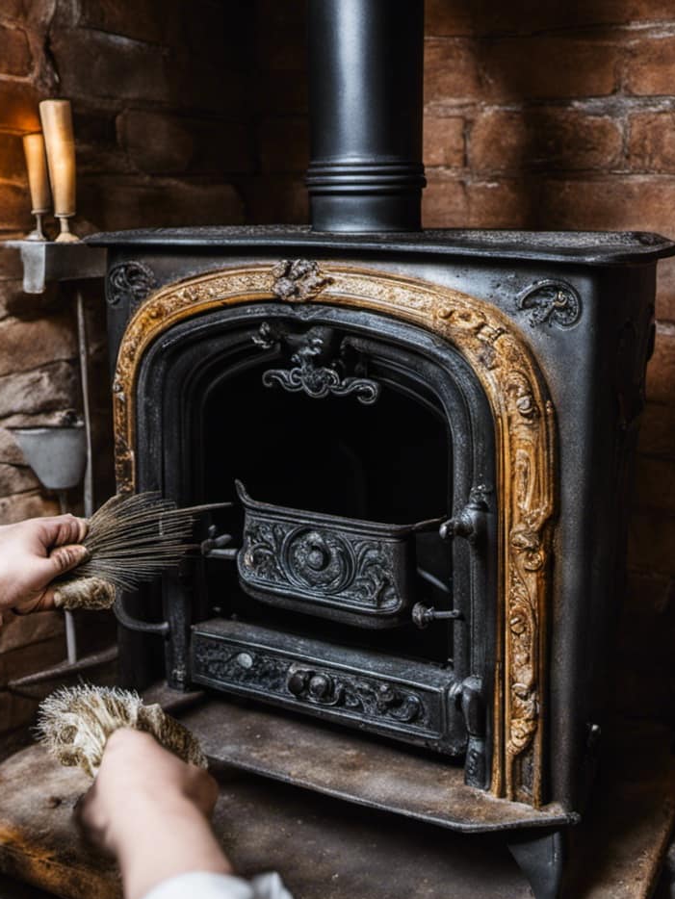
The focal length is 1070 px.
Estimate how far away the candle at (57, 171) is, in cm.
174.4
